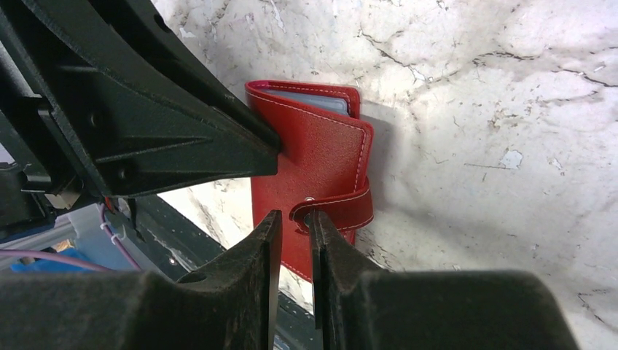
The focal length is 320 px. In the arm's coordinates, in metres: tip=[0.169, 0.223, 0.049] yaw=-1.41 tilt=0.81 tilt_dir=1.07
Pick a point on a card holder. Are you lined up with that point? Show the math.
Card holder: at (321, 181)
Where the gripper would land, going straight down: (303, 212)
Gap right in the picture: about -0.001 m
Gap up in the picture: about 0.010 m
Picture right, in the arm's axes = (cos(yaw), sin(yaw)) = (cos(-1.41), sin(-1.41)) = (0.160, -0.987)
Picture up, in the arm's axes = (-sin(yaw), cos(yaw)) = (0.987, 0.160)
Move = gap right * picture right + gap up * picture up = -0.001 * (0.160, -0.987) + 0.010 * (0.987, 0.160) = (0.010, 0.003) m
Target = tip + move = (0.169, 0.223) + (0.010, 0.003) = (0.179, 0.226) m
Length of the move = sqrt(0.010^2 + 0.003^2) = 0.010 m
Lined up (within 0.02 m)? 0.010 < 0.02, so yes
